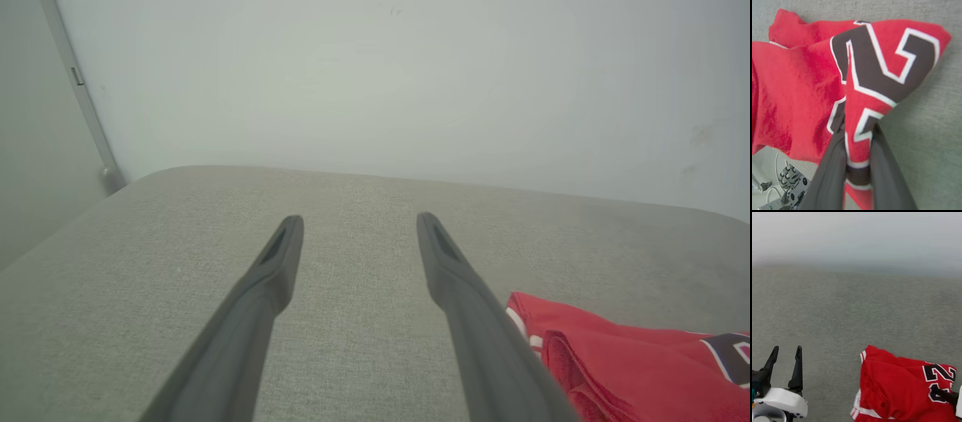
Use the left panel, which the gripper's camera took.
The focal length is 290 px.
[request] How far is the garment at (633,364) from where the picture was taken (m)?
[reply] 0.20 metres.
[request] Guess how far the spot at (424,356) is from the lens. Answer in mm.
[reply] 217 millimetres.
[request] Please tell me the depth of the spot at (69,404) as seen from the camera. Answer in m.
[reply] 0.17 metres.
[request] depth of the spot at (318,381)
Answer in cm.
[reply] 20 centimetres.
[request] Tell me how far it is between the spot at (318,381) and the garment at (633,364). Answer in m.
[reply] 0.23 metres.
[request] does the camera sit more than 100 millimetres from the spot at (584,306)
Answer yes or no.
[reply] Yes.
